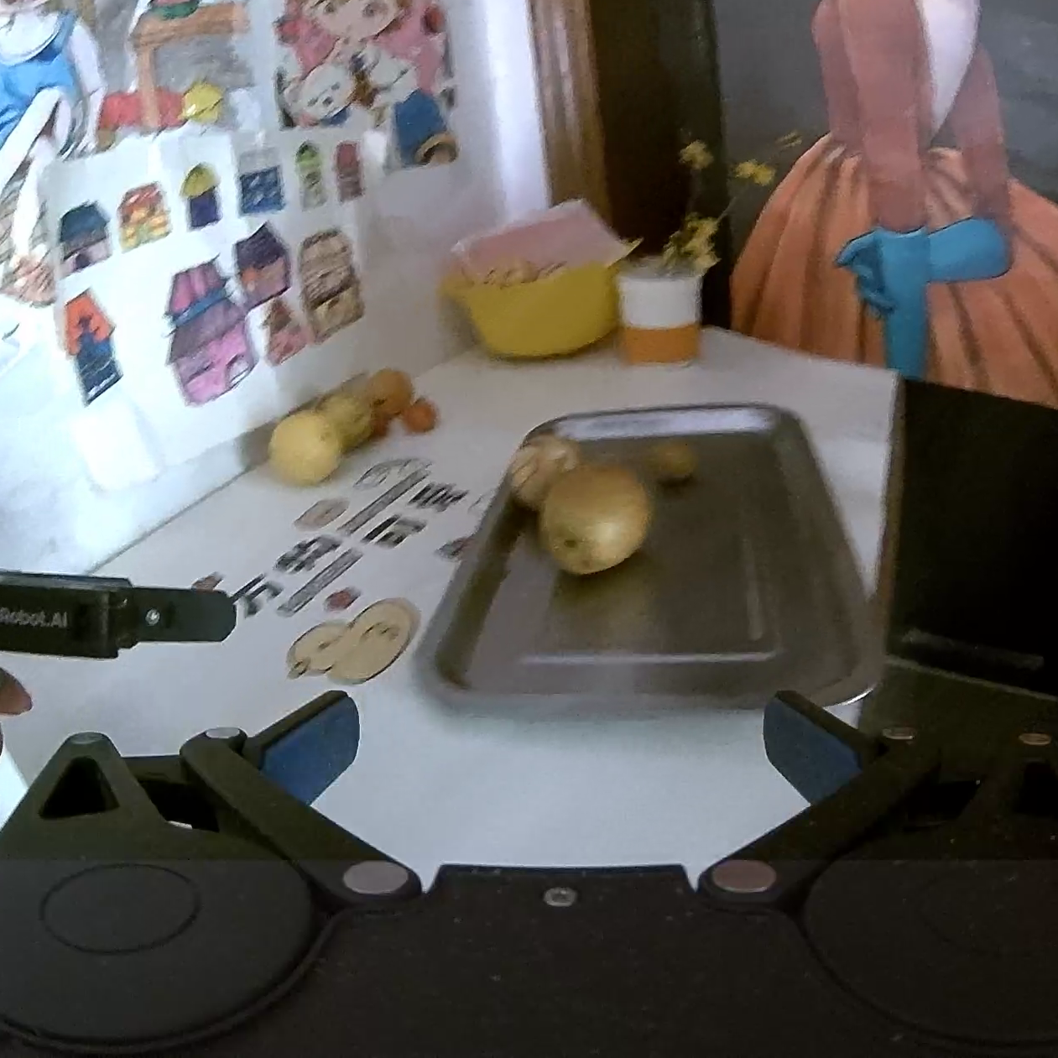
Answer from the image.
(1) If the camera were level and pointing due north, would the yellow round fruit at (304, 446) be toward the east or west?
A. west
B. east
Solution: A
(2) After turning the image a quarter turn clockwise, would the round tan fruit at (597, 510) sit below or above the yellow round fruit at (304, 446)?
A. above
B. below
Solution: B
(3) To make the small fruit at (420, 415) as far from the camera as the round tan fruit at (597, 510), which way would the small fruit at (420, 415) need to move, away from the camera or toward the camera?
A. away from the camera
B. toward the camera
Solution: B
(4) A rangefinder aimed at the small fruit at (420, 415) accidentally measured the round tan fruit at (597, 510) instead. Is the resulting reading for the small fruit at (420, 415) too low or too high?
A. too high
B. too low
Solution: B
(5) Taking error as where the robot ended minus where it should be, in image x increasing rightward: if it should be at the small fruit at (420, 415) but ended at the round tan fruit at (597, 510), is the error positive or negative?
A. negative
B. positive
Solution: B
